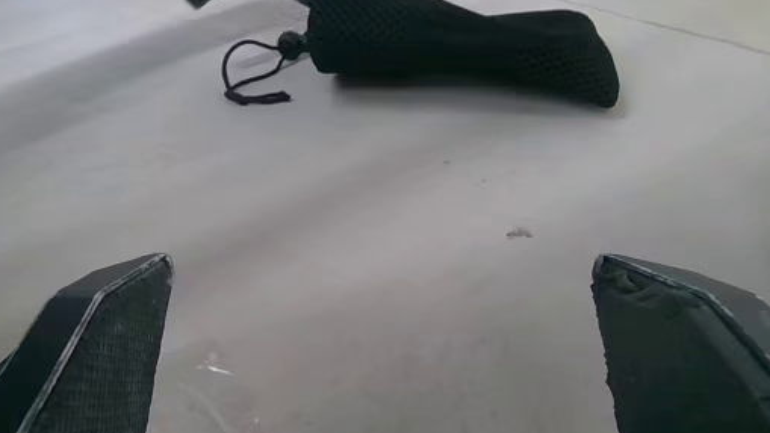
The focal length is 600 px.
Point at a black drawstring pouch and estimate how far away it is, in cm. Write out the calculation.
Position in the image: (374, 28)
Edge pixels: (280, 39), (604, 42)
Size in pixels = sqrt((604 - 280)**2 + (42 - 39)**2) = 324 px
True size ~ 16.7 cm
Distance = focal length * true size / size in pixels = 600 * 16.7 / 324 = 30.9 cm
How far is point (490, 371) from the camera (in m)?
0.157
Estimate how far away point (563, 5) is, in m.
0.369
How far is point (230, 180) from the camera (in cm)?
25.0
